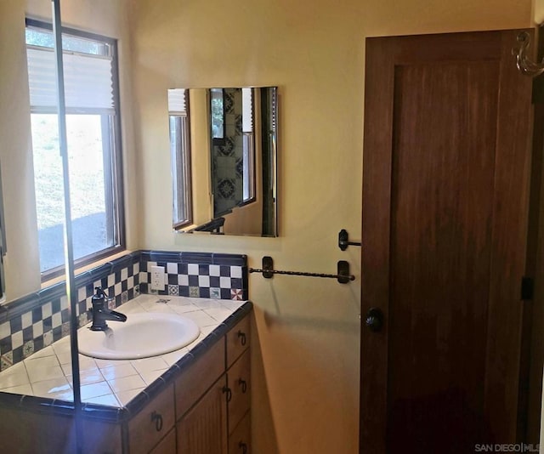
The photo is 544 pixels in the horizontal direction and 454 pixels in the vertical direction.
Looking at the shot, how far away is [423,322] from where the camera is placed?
2428 millimetres

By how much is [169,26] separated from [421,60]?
1.12 meters

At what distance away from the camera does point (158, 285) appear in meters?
2.88

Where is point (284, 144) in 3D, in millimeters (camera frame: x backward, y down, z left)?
(-2613, -352, -52)

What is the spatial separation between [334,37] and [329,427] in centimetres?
169

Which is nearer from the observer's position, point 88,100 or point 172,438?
point 172,438

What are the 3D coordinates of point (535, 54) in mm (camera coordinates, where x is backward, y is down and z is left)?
(-2174, -609, -931)

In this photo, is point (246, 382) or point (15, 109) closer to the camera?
point (15, 109)

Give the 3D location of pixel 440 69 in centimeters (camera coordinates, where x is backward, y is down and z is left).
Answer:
(-226, -58, -62)

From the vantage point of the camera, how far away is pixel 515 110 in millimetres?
2199

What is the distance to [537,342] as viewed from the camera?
226 cm

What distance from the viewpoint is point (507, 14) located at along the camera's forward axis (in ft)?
7.53

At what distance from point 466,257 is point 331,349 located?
73cm

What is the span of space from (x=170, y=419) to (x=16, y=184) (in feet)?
3.13

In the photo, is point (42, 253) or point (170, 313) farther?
point (170, 313)

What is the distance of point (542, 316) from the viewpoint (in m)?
2.18

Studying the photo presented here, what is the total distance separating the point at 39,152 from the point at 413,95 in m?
1.37

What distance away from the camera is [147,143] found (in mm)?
2822

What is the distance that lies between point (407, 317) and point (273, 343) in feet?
2.14

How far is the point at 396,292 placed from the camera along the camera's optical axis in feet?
7.97

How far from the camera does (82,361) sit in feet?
7.04
